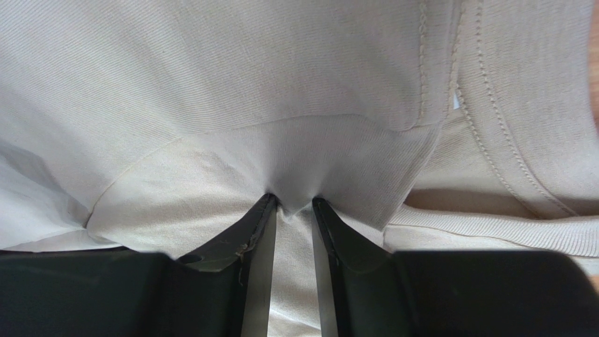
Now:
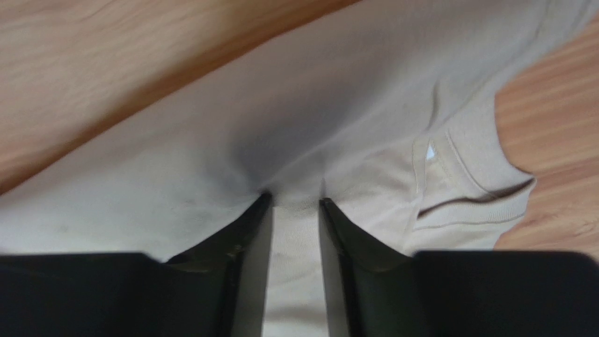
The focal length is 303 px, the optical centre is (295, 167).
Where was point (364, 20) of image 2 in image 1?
out of view
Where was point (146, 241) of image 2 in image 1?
[104, 105]
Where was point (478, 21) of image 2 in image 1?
out of view
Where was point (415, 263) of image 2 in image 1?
on the gripper
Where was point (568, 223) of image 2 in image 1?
out of view
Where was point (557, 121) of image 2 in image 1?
out of view
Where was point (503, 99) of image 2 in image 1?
out of view
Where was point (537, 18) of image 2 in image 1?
out of view
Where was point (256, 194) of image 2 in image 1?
moved
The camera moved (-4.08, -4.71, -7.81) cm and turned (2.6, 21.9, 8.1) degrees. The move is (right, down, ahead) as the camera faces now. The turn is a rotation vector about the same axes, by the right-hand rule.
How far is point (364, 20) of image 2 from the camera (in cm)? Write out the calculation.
Same point in image 1: out of view, so can't triangulate
Depth ≈ 10.3 cm
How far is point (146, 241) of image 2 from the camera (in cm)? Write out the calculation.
Same point in image 1: (104, 105)
Lens distortion: small
Corrected for the turn = (104, 105) rotated by (-2.6, -21.9, -8.1) degrees = (-131, 145)
Parallax in x = -131 - 146 = -277 px
Pixels from centre = -131 - 295 = -426 px
Depth = (focal length * move right - pixels from centre * move ahead) / parallax = (303 * (-4.08) - (-426) * (-7.81)) / (-277) = (-1236.24 - 3327.06) / (-277) = -4563.3 / (-277) = 16.5 cm
